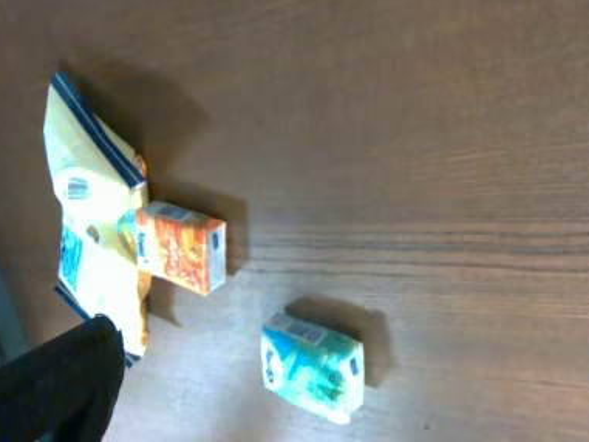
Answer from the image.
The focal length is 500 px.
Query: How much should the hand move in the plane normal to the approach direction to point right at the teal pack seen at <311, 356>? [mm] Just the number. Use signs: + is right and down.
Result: -34, 186
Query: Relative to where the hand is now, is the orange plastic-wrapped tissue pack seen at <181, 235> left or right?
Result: left
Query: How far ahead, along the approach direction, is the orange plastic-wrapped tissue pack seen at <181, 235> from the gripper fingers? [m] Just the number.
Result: 0.240
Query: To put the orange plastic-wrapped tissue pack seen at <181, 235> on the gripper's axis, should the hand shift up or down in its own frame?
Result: down
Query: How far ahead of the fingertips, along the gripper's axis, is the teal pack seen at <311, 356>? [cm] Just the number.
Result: 17.9
